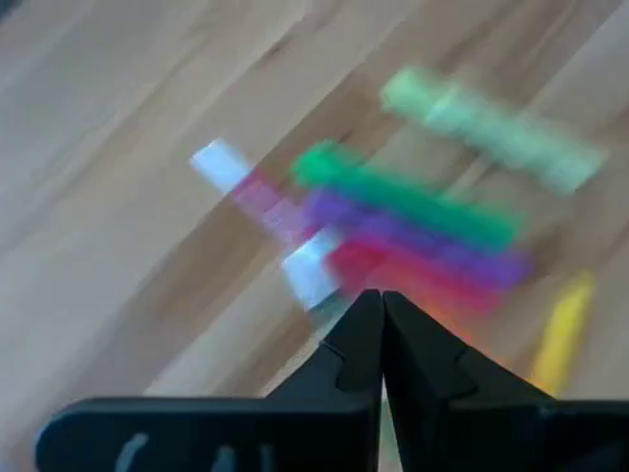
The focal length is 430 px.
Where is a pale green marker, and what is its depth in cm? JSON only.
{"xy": [454, 110], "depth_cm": 23.6}
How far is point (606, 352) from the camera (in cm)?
23.4
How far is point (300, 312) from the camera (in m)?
0.229
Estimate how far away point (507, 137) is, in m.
0.234
